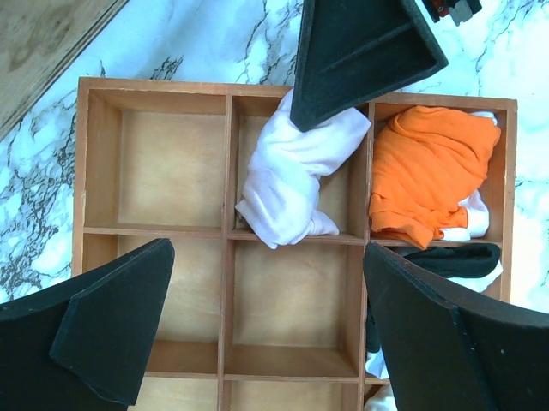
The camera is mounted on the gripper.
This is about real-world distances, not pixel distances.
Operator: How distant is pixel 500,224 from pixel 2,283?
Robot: 340 millimetres.
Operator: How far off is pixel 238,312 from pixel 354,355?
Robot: 86 millimetres.
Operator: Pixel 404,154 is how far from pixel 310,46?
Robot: 90 millimetres.
